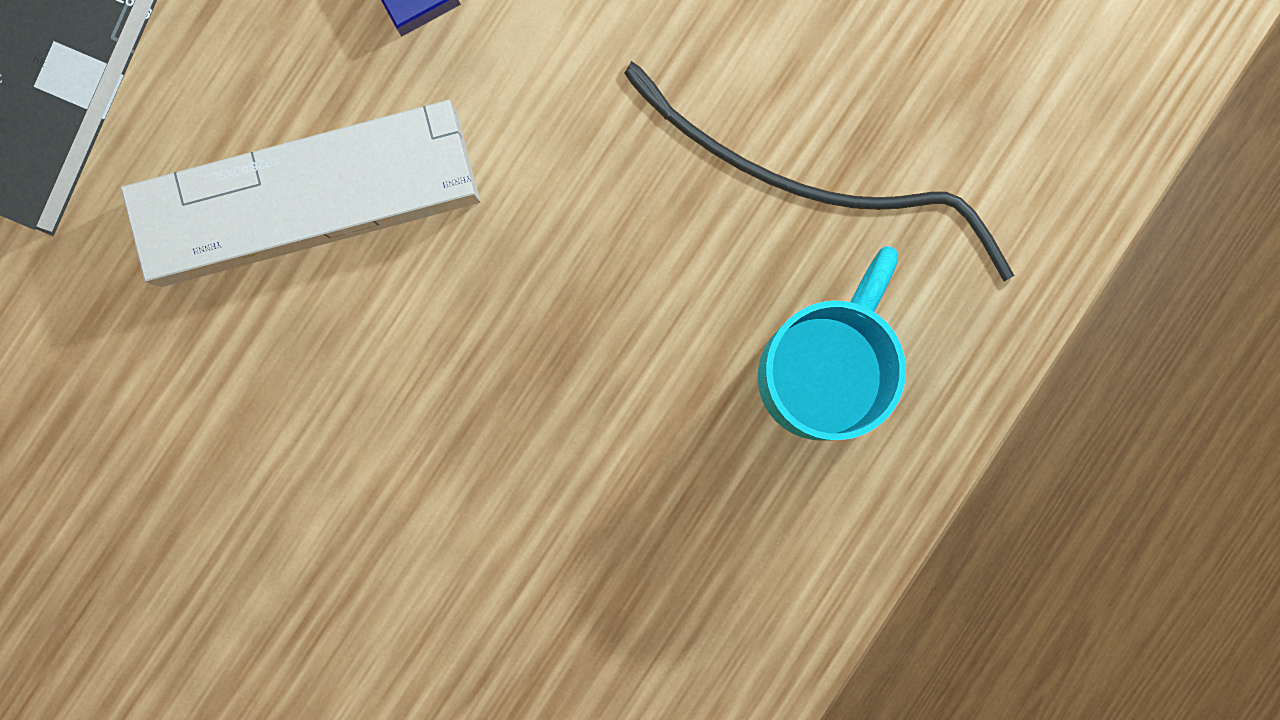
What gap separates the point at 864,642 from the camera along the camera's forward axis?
1.036 metres

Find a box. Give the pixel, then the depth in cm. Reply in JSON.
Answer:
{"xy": [300, 194], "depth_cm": 101.3}

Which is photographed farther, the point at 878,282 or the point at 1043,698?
the point at 1043,698

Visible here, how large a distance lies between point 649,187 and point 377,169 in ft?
0.465

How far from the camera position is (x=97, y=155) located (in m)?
1.053

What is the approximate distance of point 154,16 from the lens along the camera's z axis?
1.055 metres

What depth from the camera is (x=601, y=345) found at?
1045mm

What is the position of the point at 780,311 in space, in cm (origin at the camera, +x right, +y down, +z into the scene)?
(7.3, -2.5, 104.4)

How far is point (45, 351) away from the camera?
1049mm

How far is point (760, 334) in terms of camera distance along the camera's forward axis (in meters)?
1.044

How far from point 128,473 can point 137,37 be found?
0.750 feet

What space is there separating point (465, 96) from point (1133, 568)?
90.6 cm

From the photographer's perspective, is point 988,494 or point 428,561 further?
point 988,494

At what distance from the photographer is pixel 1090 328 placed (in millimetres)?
1735

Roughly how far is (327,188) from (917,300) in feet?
1.012

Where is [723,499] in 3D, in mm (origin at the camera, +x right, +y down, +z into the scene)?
(43, 72, 1041)

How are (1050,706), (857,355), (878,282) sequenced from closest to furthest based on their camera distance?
(878,282)
(857,355)
(1050,706)

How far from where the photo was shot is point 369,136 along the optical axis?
101.4cm
